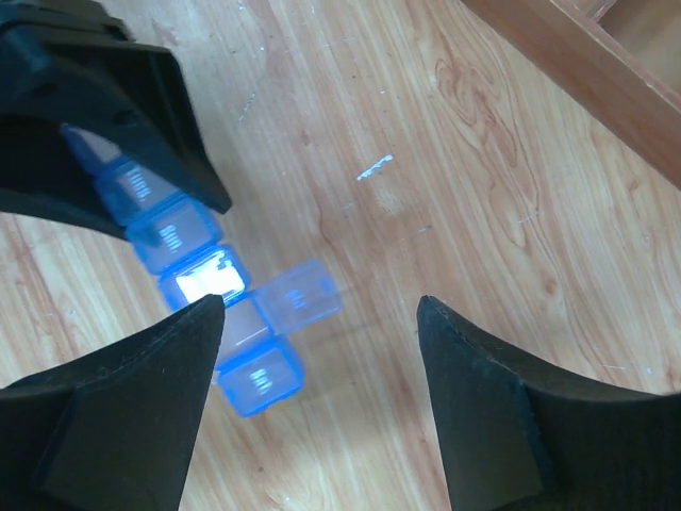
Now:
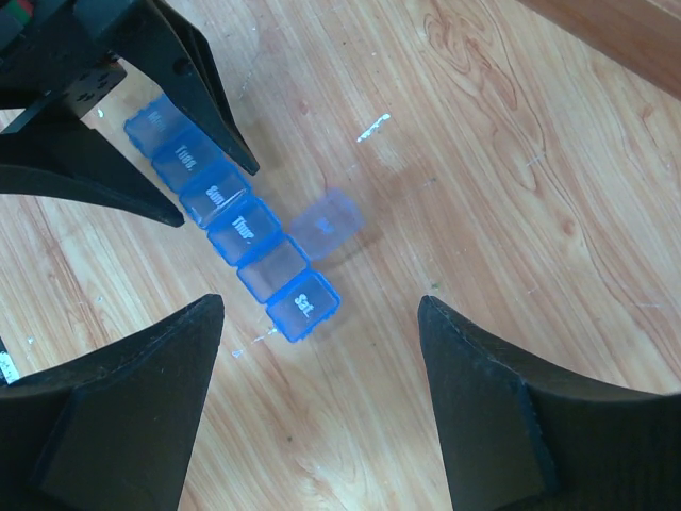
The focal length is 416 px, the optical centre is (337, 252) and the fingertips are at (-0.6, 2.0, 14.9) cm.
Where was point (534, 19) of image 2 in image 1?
[542, 80]
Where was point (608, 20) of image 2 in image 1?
[611, 97]
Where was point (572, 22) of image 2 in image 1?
[578, 90]
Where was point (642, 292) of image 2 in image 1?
[610, 354]
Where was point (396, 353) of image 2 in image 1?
[374, 393]
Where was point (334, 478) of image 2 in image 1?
[302, 509]
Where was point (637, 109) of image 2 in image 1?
[626, 180]
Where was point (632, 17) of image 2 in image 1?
[635, 99]
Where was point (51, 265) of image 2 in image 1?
[20, 272]
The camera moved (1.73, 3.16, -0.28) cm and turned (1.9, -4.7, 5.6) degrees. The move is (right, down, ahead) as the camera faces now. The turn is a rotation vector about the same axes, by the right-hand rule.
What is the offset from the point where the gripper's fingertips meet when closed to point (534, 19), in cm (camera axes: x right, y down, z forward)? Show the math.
Same point in image 1: (542, 80)
Lens distortion: small
Without the rotation = (542, 80) rotated by (-1.9, 4.7, -5.6) degrees = (565, 68)
Shift in y = 68 - 19 = 49 px
Pixels from centre = 68 - 252 = -184 px
Depth = (focal length · move down - pixels from centre · move ahead) / shift = (416 · 3.16 - (-184) · (-0.28)) / 49 = (1314.56 - 51.52) / 49 = 1263.04 / 49 = 25.8 cm
Right of the camera ≈ 12.4 cm
Down from the camera ≈ -14.7 cm
Offset = (right, down, depth) - fingertips = (12.4, -14.7, 25.8) - (-0.6, 2.0, 14.9) = (13.0, -16.7, 10.9) cm
Would closing now pinch that exact spot? no
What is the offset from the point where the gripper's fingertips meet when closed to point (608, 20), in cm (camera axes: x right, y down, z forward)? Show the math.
Same point in image 1: (611, 97)
Lens distortion: small
Without the rotation = (611, 97) rotated by (-1.9, 4.7, -5.6) degrees = (642, 75)
Shift in y = 75 - 20 = 55 px
Pixels from centre = 75 - 252 = -177 px
Depth = (focal length · move down - pixels from centre · move ahead) / shift = (416 · 3.16 - (-177) · (-0.28)) / 55 = (1314.56 - 49.56) / 55 = 1265 / 55 = 23.0 cm
Right of the camera ≈ 15.2 cm
Down from the camera ≈ -13.1 cm
Offset = (right, down, depth) - fingertips = (15.2, -13.1, 23.0) - (-0.6, 2.0, 14.9) = (15.8, -15.1, 8.1) cm
Would closing now pinch that exact spot? no
